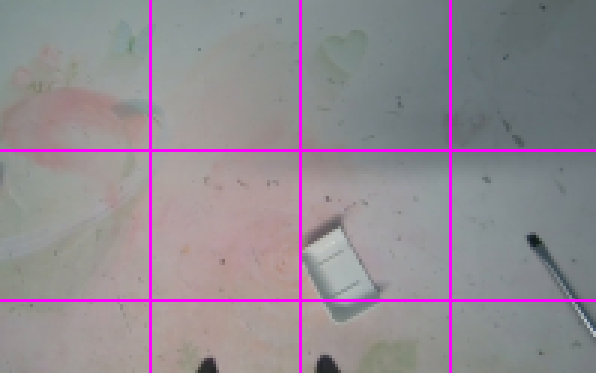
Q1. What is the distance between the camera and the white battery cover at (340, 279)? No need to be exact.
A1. roughly 9 in

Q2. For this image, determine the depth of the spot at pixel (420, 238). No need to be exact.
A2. roughly 9 in

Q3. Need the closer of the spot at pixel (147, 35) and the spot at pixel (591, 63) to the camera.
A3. the spot at pixel (591, 63)

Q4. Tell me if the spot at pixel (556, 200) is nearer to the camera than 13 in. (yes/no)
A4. yes

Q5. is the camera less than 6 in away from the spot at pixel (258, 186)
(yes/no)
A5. no

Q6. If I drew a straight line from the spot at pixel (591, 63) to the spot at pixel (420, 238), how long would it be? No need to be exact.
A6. roughly 6 in

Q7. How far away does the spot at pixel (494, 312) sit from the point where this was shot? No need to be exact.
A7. roughly 9 in

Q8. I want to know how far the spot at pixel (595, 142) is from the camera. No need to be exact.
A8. roughly 9 in

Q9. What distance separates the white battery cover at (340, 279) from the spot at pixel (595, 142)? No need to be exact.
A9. roughly 7 in

